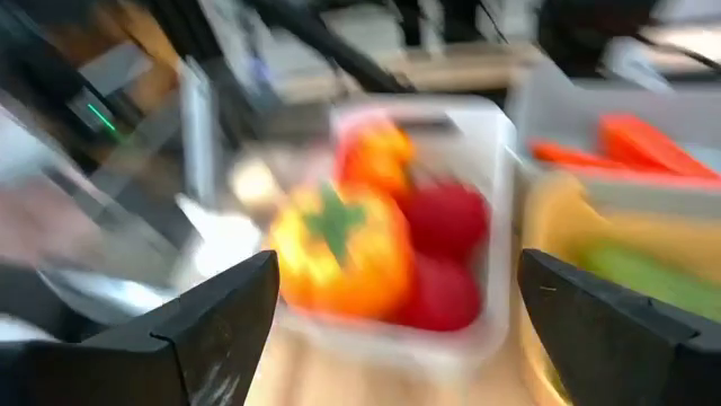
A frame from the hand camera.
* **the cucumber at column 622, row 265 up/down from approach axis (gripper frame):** down: 2.4 in
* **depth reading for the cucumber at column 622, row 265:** 9.0 in
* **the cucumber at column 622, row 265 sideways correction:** right: 5.9 in
